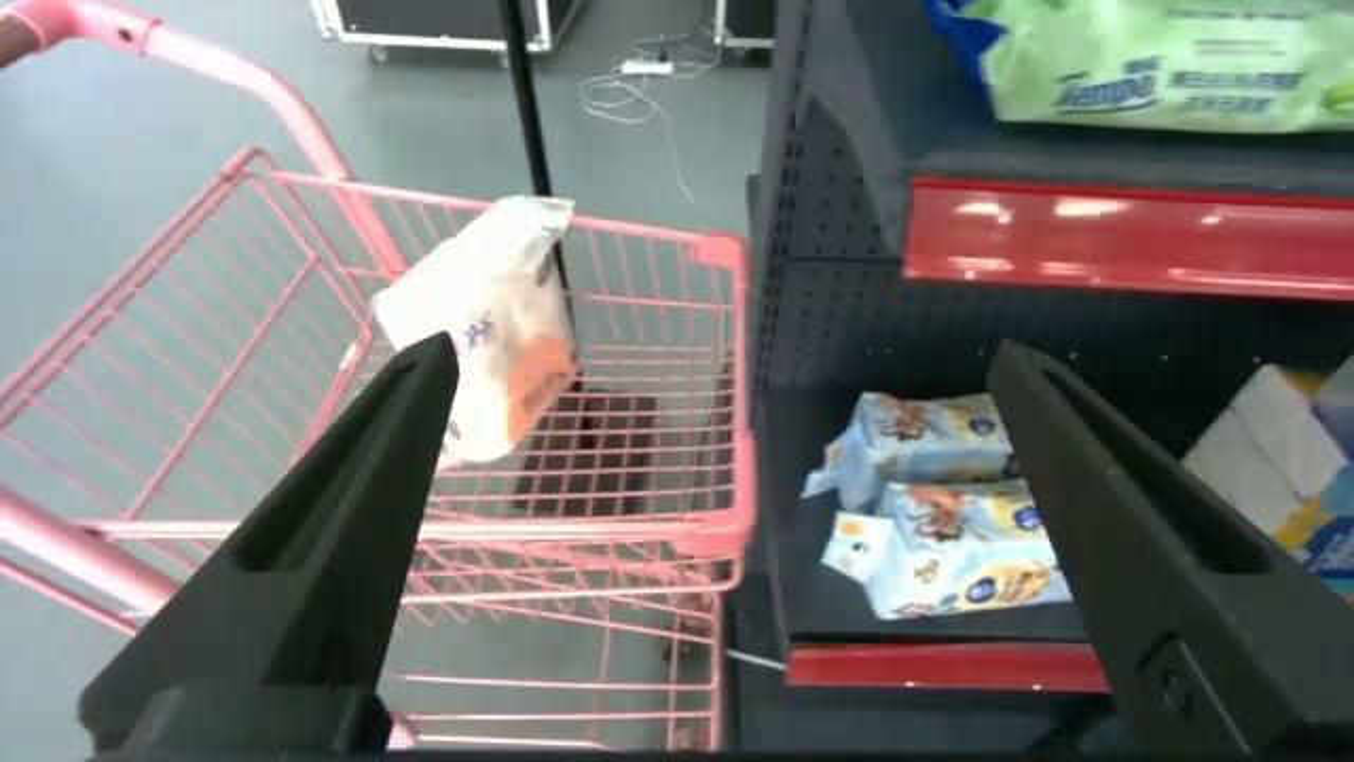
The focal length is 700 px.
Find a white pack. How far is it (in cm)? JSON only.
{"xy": [481, 293], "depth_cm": 53.9}
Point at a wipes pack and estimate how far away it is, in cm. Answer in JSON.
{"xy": [1149, 64], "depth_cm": 26.8}
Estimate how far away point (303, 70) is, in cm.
234.3
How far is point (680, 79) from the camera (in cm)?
236.5
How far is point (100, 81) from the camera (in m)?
2.29
